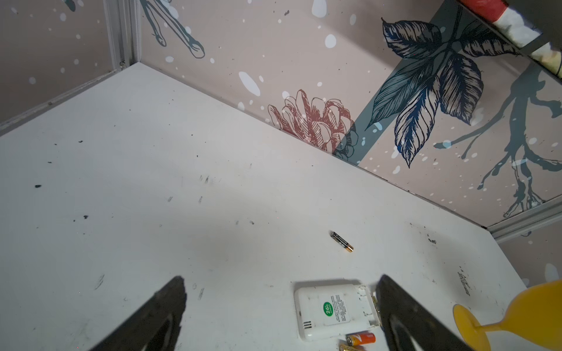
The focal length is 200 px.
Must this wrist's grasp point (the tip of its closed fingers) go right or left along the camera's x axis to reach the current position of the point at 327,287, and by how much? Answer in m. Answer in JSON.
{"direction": "right", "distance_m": 0.068}

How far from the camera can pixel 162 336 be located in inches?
3.14

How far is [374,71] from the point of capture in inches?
17.24

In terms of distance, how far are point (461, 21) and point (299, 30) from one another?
30.3 centimetres

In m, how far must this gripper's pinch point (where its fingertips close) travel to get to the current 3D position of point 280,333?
0.193

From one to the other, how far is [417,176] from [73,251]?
74.8 cm

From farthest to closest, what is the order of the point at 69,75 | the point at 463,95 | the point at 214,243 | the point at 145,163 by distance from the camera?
the point at 463,95, the point at 69,75, the point at 145,163, the point at 214,243

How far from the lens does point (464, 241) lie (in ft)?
1.801

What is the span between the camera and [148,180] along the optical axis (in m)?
0.282

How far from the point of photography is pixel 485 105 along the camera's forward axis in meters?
0.457

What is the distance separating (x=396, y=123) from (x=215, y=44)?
1.532ft

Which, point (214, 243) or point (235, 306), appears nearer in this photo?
point (235, 306)

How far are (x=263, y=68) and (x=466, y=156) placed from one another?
587 mm

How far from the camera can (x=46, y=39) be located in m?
0.304

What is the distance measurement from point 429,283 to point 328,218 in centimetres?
23.8

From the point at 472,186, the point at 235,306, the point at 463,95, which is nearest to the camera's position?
the point at 235,306

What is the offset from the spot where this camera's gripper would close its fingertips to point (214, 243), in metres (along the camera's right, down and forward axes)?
(-0.087, 0.041, 0.173)

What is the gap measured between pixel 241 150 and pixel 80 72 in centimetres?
33.2

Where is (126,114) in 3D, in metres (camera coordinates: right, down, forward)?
(-0.259, -0.089, 0.333)

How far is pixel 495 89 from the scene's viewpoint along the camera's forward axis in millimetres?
432

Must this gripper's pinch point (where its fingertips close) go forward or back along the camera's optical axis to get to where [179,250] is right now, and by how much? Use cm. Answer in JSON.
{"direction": "forward", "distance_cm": 15.0}

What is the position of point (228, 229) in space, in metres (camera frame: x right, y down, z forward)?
(-0.075, 0.079, 0.287)

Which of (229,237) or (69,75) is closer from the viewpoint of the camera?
(229,237)

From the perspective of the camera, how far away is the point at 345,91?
0.470 m

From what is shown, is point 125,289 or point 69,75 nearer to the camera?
point 125,289

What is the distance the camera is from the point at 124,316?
0.191 metres

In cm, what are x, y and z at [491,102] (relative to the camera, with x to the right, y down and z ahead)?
(48.4, -14.7, 45.0)
